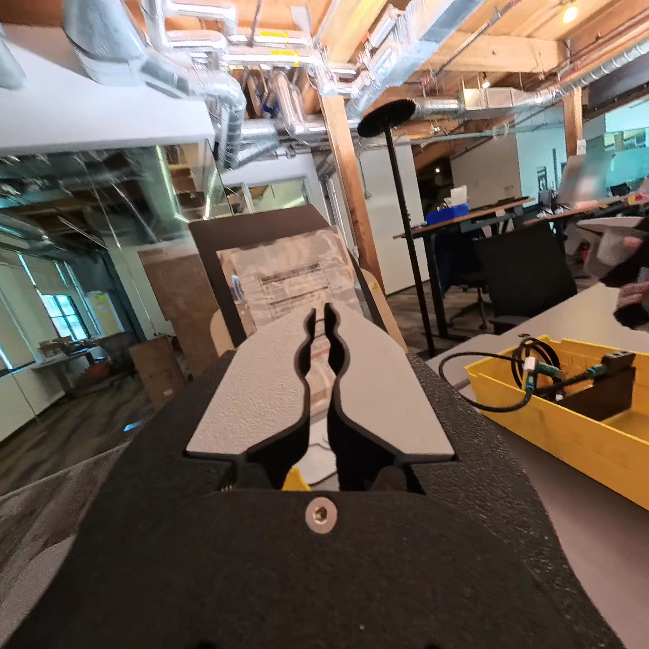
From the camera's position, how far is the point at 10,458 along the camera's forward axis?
2853mm

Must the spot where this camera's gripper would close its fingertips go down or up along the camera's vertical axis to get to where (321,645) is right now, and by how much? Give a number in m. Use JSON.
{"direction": "down", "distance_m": 0.052}

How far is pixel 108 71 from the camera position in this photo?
6.489 feet

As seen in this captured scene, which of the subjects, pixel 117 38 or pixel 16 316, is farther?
pixel 16 316

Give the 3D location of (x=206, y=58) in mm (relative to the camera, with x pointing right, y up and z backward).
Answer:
(-1001, 2257, -2314)

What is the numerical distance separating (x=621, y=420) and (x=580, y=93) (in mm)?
6739

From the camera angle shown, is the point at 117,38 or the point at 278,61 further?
the point at 278,61

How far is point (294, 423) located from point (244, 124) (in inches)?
150.96

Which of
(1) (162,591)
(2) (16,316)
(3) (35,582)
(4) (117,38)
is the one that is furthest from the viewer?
(2) (16,316)

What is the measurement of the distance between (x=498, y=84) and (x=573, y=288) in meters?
5.496

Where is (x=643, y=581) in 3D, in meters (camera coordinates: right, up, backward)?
(0.307, -0.248, -0.262)

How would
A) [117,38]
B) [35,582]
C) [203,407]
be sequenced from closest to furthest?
[203,407], [35,582], [117,38]

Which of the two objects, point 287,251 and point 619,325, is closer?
point 287,251

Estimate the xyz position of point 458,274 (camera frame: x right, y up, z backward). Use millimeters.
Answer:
(1461, 540, -2968)

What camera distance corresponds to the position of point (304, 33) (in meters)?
2.532

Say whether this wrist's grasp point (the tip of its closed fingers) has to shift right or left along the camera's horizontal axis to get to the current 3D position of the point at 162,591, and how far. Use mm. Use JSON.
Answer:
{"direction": "left", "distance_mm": 23}

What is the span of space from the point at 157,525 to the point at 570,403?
563 millimetres

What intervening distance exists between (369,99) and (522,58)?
2973mm

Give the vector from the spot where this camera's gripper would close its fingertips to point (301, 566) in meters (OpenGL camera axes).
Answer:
(-0.002, -0.047, 0.101)

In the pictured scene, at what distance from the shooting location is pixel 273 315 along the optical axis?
48.4 centimetres

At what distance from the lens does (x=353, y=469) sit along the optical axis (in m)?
0.466

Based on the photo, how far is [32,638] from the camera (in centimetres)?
3.9

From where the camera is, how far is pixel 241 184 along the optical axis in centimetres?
375.2

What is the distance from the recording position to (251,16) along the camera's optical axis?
251.6cm

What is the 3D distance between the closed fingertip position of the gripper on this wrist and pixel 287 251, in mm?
397

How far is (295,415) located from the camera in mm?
72

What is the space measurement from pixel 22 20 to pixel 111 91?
59.7cm
